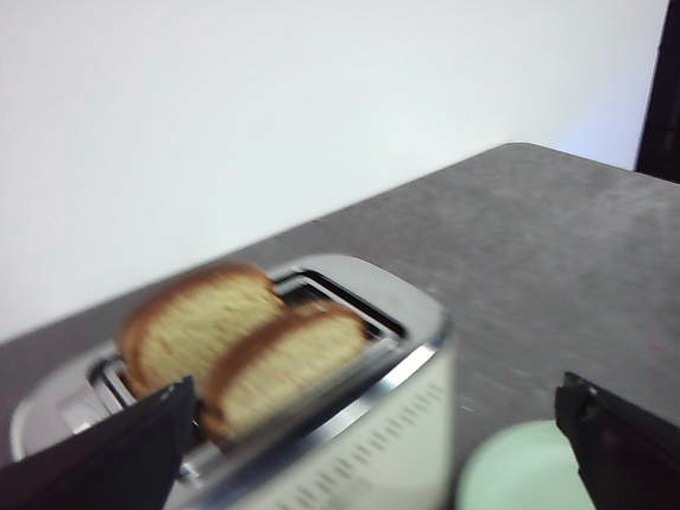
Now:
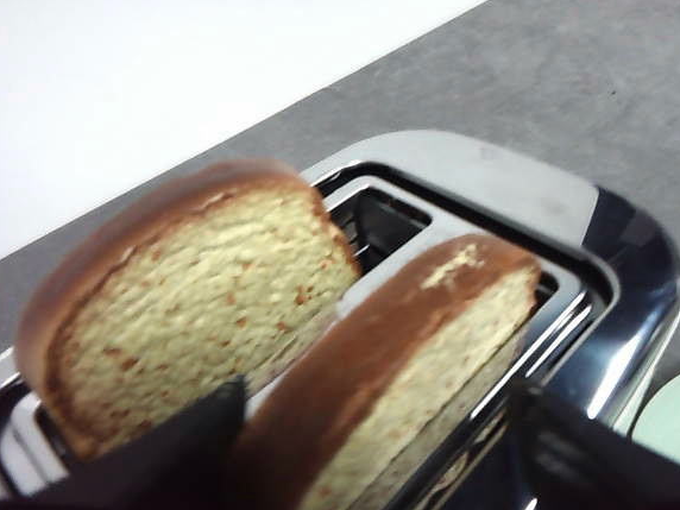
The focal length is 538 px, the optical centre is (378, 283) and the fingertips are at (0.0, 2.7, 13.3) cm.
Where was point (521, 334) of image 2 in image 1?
[359, 356]
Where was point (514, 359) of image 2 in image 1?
[354, 367]
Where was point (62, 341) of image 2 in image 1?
[142, 331]
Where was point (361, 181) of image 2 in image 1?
[303, 280]
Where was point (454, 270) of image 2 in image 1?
[314, 311]
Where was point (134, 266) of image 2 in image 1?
[177, 301]
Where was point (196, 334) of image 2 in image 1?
[200, 341]
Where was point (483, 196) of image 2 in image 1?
[360, 291]
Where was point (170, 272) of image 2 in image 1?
[193, 307]
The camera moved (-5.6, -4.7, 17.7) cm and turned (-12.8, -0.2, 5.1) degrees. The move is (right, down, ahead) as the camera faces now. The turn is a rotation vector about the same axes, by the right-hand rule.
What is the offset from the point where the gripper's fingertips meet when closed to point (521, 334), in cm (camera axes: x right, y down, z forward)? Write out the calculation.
In image 1: (359, 356)
Lens distortion: small
Without the rotation = (359, 356) rotated by (12.8, 0.2, -5.1) degrees = (362, 237)
Disparity in x = 362 - 521 = -159 px
Pixels from centre = 362 - 378 = -16 px
Depth = (focal length × move right - pixels from centre × move ahead) / disparity = (538 × (-5.6) - (-16) × 17.7) / (-159) = (-3012.8 - (-283.2)) / (-159) = -2729.6 / (-159) = 17.2 cm
Right of the camera = (x - centre x) × depth / focal length = (521 - 378) × 17.2 / 538 = 4.6 cm
Down from the camera = (y - centre y) × depth / focal length = (334 - 283) × 17.2 / 538 = 1.6 cm
From the fingertips = (right, down, depth) - fingertips = (4.6, 1.6, 17.2) - (0.0, 2.7, 13.3) = (4.6, -1.1, 3.9) cm
Is that point where the fingertips would close? no
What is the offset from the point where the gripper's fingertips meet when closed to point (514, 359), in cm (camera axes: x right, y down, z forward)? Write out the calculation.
In image 1: (354, 367)
Lens distortion: small
Without the rotation = (354, 367) rotated by (12.8, 0.2, -5.1) degrees = (358, 248)
Disparity in x = 358 - 514 = -156 px
Pixels from centre = 358 - 378 = -20 px
Depth = (focal length × move right - pixels from centre × move ahead) / disparity = (538 × (-5.6) - (-20) × 17.7) / (-156) = (-3012.8 - (-354)) / (-156) = -2658.8 / (-156) = 17.0 cm
Right of the camera = (x - centre x) × depth / focal length = (514 - 378) × 17.0 / 538 = 4.3 cm
Down from the camera = (y - centre y) × depth / focal length = (359 - 283) × 17.0 / 538 = 2.4 cm
From the fingertips = (right, down, depth) - fingertips = (4.3, 2.4, 17.0) - (0.0, 2.7, 13.3) = (4.3, -0.3, 3.7) cm
Is that point where the fingertips would close? no
